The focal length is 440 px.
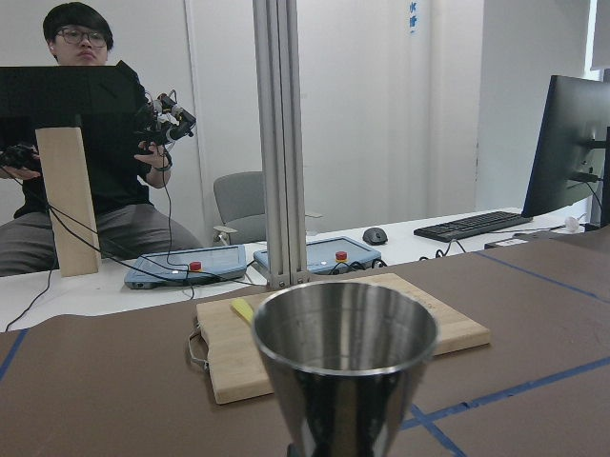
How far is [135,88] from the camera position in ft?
3.856

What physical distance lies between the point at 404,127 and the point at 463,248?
1.729m

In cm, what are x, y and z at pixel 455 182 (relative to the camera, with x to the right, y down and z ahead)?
(86.4, -28.2, 256.1)

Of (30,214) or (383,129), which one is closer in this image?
(30,214)

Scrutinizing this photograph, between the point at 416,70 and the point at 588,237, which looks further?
the point at 416,70

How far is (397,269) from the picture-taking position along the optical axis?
2.691ft

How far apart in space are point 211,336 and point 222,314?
6.4cm

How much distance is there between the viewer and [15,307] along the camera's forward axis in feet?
3.287

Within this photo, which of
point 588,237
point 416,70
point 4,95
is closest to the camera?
point 588,237

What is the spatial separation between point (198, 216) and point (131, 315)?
1.976 m

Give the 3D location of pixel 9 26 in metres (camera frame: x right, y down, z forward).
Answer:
(-1.414, -0.979, 2.096)

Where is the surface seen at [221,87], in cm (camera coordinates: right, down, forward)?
(-47.2, -81.1, 249.3)

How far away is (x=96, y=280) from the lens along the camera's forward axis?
45.66 inches

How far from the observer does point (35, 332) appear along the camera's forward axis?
623 millimetres

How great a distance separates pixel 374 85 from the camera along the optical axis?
2850mm

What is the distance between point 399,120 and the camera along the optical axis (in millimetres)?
2880

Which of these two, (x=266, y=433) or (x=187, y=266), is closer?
(x=266, y=433)

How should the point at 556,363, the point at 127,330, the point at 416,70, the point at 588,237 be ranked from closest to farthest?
1. the point at 556,363
2. the point at 127,330
3. the point at 588,237
4. the point at 416,70

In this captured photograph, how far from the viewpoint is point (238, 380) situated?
45.4cm

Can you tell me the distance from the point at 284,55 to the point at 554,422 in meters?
0.575

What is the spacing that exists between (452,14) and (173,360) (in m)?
2.479

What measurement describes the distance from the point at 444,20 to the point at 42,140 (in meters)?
2.167

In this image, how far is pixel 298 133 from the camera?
0.701 metres
